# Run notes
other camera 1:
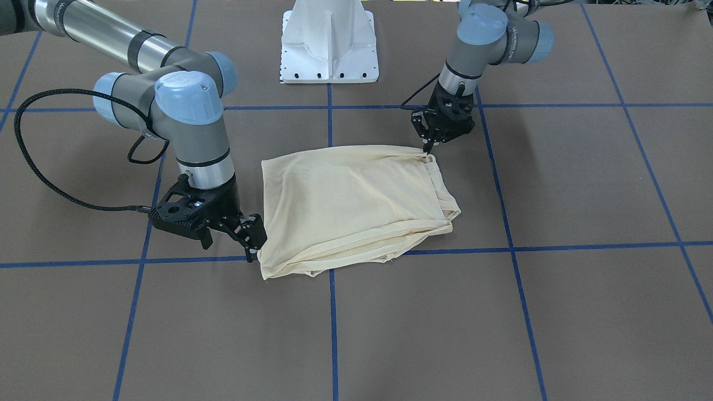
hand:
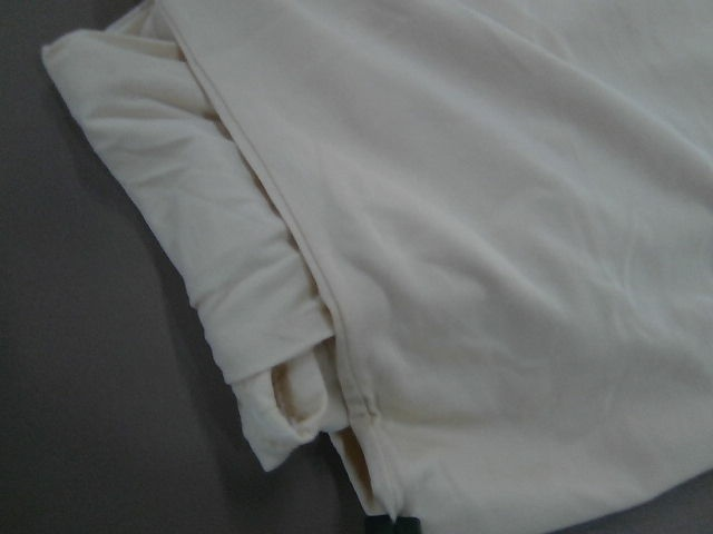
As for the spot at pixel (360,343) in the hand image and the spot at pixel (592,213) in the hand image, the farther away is the spot at pixel (592,213) in the hand image.
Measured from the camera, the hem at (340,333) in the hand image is 15.9 cm away.
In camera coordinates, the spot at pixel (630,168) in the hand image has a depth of 20.3 cm.
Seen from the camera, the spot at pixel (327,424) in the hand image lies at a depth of 16.4 cm.
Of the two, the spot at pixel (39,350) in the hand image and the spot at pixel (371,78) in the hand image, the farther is the spot at pixel (371,78) in the hand image.
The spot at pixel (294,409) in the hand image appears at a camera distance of 15.6 cm.
